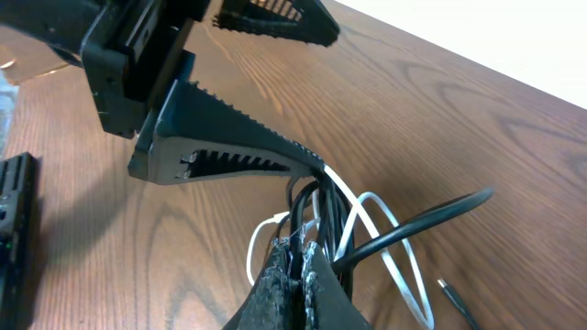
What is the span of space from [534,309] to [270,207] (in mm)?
273

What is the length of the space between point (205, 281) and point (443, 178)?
0.301 meters

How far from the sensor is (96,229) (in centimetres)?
38.0

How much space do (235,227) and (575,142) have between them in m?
0.440

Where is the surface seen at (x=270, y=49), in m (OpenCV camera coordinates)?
(-0.045, -0.248, 0.650)

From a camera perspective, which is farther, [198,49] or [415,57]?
[198,49]

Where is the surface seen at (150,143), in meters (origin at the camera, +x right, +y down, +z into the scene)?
(-0.055, -0.008, 0.116)

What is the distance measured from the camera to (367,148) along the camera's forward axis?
415 millimetres

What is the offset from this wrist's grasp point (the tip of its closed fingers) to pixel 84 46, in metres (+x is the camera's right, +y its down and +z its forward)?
(-0.067, -0.073, 0.002)

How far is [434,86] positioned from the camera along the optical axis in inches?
19.24

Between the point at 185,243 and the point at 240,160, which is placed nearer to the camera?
the point at 240,160

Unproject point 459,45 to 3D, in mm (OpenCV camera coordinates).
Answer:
(310, -216, 539)

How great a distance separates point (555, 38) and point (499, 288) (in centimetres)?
36.4

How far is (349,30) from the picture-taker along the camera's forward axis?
2.187 feet

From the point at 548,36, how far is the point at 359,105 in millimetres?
274

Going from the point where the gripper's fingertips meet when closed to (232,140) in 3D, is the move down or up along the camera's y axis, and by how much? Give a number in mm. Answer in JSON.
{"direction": "up", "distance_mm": 44}

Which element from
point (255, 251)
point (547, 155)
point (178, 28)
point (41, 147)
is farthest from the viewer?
point (41, 147)

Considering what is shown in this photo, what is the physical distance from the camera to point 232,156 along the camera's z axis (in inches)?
5.52

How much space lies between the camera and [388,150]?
40.6cm

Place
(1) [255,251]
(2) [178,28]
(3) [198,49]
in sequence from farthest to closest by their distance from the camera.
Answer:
(3) [198,49] > (1) [255,251] > (2) [178,28]

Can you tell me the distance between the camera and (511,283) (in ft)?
0.899

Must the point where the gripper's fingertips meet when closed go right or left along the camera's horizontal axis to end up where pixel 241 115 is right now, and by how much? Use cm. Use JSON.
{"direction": "left", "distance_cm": 1.9}

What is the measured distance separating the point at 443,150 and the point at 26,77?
0.919 meters

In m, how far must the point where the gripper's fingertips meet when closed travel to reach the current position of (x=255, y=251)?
0.248

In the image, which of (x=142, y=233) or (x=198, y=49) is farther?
(x=198, y=49)

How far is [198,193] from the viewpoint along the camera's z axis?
0.398 metres

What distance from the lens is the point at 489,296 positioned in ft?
0.883
